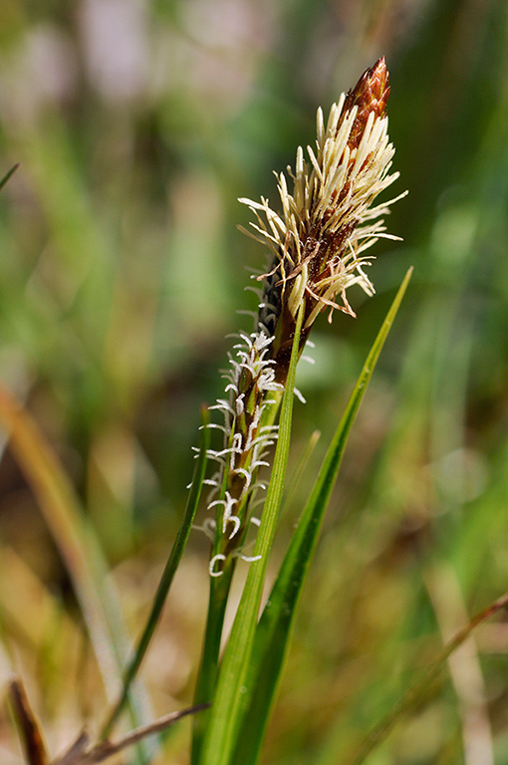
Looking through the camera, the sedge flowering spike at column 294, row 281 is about 4.9 centimetres away.
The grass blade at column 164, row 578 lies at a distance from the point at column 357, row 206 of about 2.6 centimetres.
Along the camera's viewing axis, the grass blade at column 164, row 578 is 5.6 centimetres out.
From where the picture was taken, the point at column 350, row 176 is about 4.7 centimetres away.
